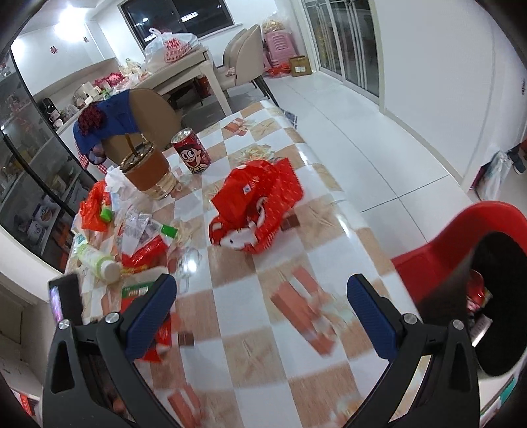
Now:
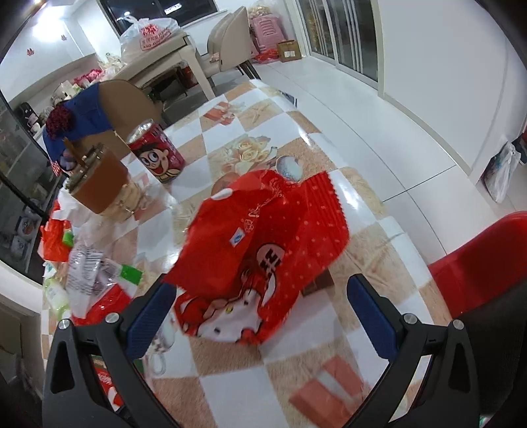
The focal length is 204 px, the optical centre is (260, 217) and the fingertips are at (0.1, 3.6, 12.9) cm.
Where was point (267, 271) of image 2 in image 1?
[260, 211]
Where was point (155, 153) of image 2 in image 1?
[192, 152]
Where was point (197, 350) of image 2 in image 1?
[214, 270]
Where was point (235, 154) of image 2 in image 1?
[247, 155]
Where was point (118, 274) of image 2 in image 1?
[160, 230]
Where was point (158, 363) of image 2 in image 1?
[184, 285]
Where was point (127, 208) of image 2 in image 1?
[165, 190]
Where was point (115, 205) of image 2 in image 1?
[156, 187]
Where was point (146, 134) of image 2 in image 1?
[187, 138]
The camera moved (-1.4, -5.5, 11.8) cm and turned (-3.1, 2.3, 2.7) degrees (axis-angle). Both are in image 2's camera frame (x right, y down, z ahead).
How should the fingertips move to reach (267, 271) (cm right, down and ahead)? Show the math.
Same point in image 1: (260, 211)
Lens distortion: small
Corrected for the turn = (260, 211) rotated by (3.1, -2.3, -2.7) degrees = (251, 200)
Shift in y = 200 - 271 = -71 px
Pixels from centre = 200 - 217 = -17 px
Depth = (focal length · move down - pixels from centre · move ahead) / shift = (204 · (-5.5) - (-17) · 11.8) / (-71) = (-1122 - (-200.6)) / (-71) = -921.4 / (-71) = 13.0 cm
Right of the camera ≈ 0.4 cm
Down from the camera ≈ 3.6 cm
Offset = (right, down, depth) - fingertips = (0.4, 3.6, 13.0) - (0.1, 3.6, 12.9) = (0.3, 0.0, 0.1) cm
Between the fingers? yes
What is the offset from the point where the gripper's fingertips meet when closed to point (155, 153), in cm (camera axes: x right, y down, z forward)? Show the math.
Same point in image 1: (192, 152)
Lens distortion: too large to triangulate
Estimated depth ≈ 23.2 cm
Right of the camera ≈ -13.8 cm
Down from the camera ≈ -8.3 cm
Offset = (right, down, depth) - fingertips = (-13.8, -8.3, 23.2) - (0.1, 3.6, 12.9) = (-13.9, -11.9, 10.3) cm
Between the fingers? no
